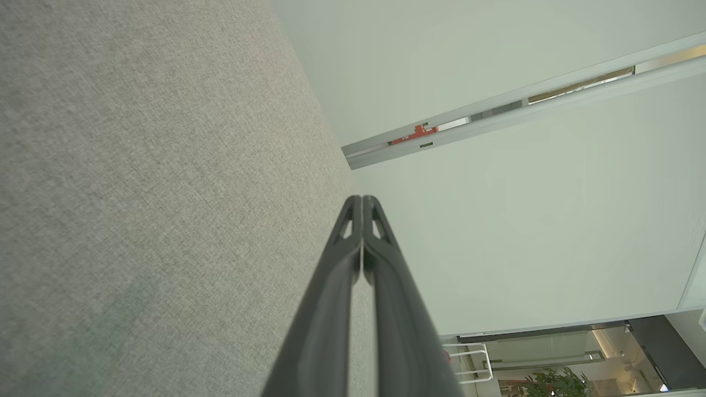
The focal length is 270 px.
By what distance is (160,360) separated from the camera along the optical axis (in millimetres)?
132

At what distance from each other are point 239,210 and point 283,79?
18.5cm

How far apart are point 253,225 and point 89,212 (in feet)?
0.34

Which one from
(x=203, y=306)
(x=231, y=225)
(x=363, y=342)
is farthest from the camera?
(x=363, y=342)

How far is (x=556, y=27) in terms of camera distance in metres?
0.55

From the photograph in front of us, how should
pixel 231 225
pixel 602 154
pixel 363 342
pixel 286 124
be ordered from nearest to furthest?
pixel 231 225
pixel 286 124
pixel 363 342
pixel 602 154

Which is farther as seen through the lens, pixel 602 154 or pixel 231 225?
pixel 602 154

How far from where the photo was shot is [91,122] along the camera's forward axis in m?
0.13

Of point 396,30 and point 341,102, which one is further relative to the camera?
point 341,102

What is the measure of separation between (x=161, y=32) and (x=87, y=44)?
2.09 inches

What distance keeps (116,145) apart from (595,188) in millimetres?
989

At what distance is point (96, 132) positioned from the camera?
127 millimetres

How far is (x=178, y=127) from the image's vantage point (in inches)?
6.66

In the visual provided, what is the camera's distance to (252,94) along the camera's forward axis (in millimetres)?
248

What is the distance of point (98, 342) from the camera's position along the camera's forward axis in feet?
0.37

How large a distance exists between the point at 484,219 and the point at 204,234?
837 millimetres

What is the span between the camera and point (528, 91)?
62.8cm

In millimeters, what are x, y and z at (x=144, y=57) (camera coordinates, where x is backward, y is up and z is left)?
(-159, 81, 129)

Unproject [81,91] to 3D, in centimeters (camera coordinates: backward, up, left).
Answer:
(-12.5, 4.8, 13.4)

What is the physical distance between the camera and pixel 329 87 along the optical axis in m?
0.70

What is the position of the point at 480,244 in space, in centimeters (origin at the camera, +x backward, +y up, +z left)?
(-89.2, -19.0, -42.4)

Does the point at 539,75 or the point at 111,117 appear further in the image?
the point at 539,75

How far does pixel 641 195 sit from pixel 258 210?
3.301 ft
